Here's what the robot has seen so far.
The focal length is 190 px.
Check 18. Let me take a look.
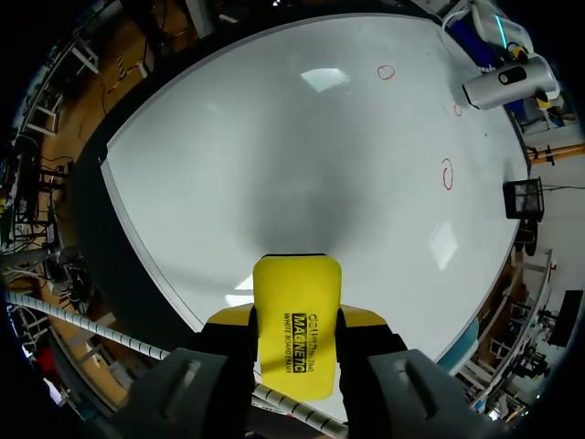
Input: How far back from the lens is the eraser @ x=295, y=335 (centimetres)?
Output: 9.5
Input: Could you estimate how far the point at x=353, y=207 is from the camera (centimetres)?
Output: 18.0
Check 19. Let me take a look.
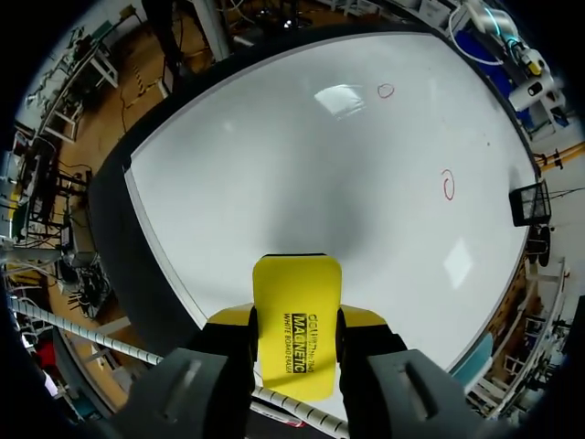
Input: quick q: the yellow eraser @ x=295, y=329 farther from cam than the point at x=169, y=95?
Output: nope
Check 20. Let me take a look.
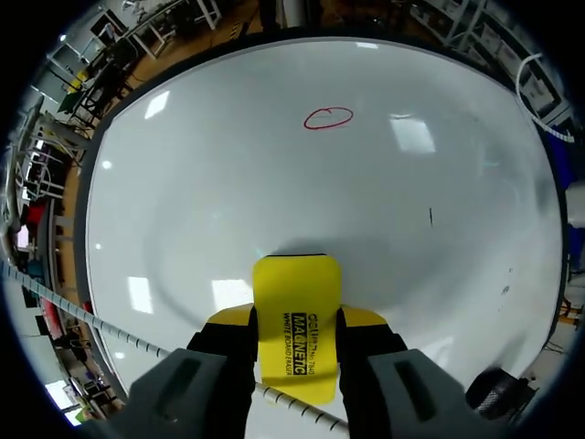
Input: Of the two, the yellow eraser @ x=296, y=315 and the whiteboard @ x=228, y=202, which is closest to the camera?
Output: yellow eraser
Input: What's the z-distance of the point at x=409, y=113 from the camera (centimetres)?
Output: 13.3
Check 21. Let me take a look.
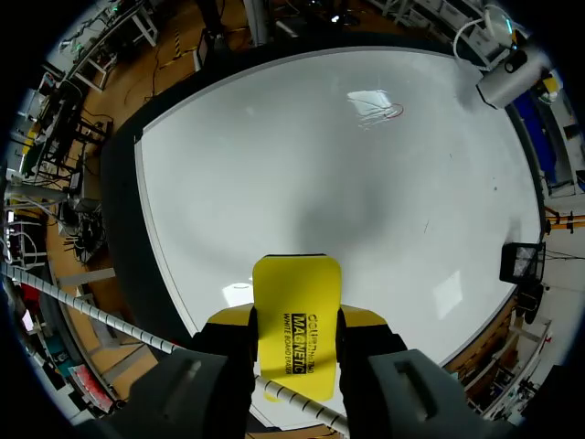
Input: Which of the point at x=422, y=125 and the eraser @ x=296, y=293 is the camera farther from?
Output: point at x=422, y=125
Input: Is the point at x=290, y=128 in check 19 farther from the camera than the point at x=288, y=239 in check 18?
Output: yep
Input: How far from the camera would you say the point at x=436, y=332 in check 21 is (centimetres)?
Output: 20.3
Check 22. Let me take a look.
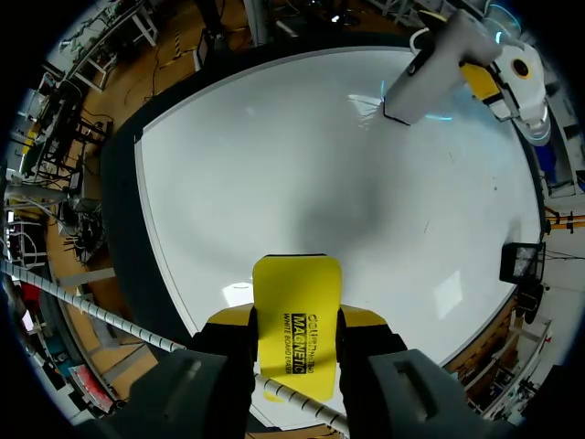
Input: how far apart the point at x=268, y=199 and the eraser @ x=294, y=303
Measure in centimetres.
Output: 13.9
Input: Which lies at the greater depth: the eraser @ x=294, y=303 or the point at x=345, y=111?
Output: point at x=345, y=111
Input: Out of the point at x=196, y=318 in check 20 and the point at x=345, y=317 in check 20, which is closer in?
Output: point at x=345, y=317 in check 20
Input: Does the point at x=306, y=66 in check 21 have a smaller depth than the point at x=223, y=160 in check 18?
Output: nope
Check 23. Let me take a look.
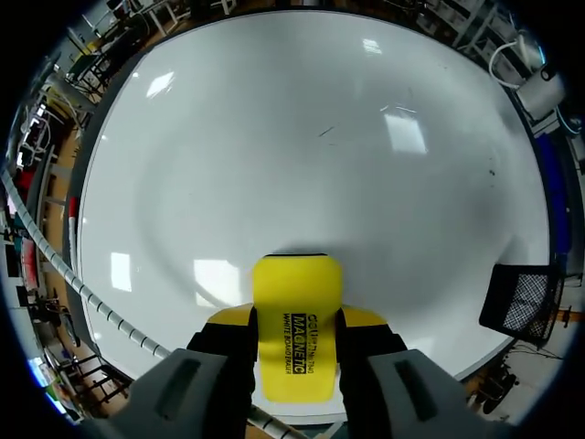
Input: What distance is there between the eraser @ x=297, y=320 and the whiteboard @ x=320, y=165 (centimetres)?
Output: 10.7
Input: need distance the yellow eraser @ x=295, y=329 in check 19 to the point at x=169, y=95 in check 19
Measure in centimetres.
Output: 36.1
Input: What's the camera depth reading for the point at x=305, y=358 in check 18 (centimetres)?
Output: 9.3
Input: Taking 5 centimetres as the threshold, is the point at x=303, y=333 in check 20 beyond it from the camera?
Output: yep
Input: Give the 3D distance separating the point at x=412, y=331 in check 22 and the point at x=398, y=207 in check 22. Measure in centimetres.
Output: 17.6
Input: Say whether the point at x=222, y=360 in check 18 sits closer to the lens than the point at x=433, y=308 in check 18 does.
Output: yep
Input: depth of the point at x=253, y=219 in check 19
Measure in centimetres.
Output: 19.2
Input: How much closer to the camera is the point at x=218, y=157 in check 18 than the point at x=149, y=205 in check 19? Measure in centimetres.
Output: 2.6
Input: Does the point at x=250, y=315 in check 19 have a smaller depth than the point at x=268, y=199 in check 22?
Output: yep
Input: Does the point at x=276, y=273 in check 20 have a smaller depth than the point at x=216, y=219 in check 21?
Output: yep
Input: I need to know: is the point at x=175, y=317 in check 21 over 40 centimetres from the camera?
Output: nope
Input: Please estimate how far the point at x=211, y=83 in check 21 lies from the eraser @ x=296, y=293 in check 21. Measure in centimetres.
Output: 31.4
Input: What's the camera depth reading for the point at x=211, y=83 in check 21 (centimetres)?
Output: 22.0
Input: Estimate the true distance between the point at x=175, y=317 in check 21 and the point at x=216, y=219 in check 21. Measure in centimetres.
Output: 15.8
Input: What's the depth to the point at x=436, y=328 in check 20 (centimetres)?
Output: 11.0
